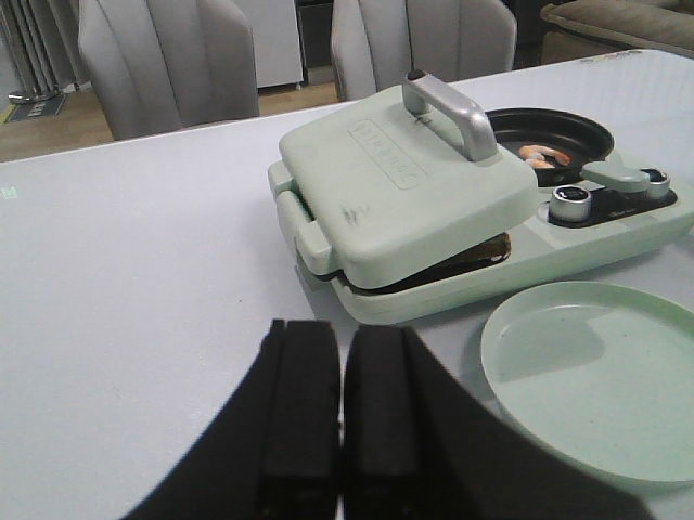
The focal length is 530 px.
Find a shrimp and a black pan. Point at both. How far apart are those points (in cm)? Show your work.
Shrimp: at (531, 151), depth ≈ 57.5 cm
Black pan: at (572, 134), depth ≈ 60.6 cm
Difference across the image ≈ 6.0 cm
Depth difference = 60.6 - 57.5 = 3.1 cm
Straight-line distance = √(difference across the image² + depth difference²) = √(6.0² + 3.1²) = 6.8 cm
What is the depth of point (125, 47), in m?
1.499
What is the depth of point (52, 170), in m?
0.774
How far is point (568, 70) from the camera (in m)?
0.988
